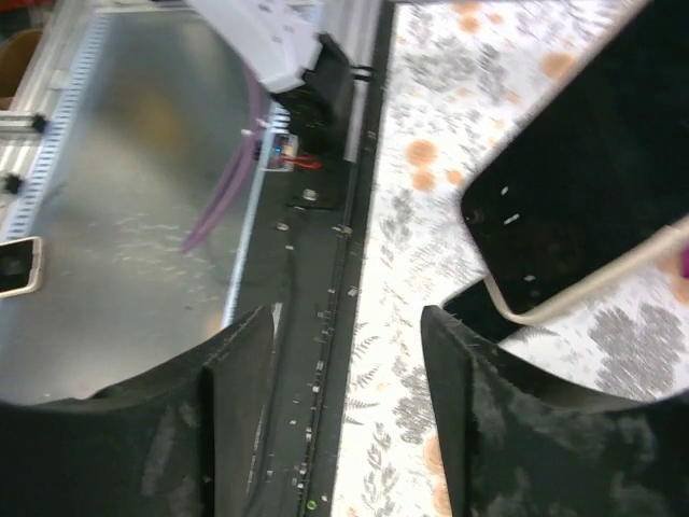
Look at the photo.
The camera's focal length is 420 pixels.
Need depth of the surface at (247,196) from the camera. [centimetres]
~56.4 cm
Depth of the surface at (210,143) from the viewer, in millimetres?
~603 mm
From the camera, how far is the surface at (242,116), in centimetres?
~60.9 cm
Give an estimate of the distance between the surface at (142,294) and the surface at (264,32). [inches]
~13.8 in
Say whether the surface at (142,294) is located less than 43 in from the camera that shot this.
Yes
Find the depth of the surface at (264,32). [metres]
~0.382 m
